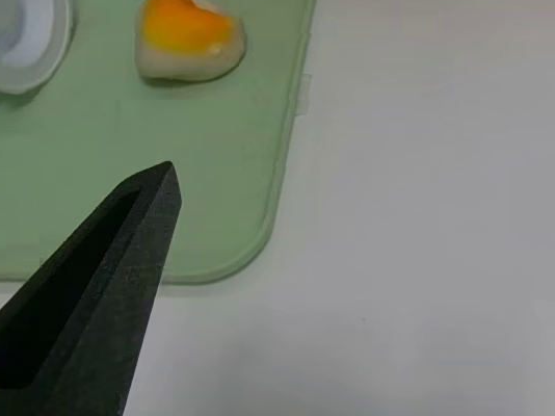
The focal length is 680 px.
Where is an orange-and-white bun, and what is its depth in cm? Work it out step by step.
Location: (189, 34)
Edges: (136, 31), (244, 40)
Size in pixels = √((244 - 136)² + (40 - 31)²) = 108 px
Real size ≈ 5.7 cm
Depth = focal length × real size / size in pixels = 680 × 5.7 / 108 = 35.9 cm
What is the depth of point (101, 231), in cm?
9.7
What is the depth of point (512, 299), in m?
0.296
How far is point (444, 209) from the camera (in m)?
0.326
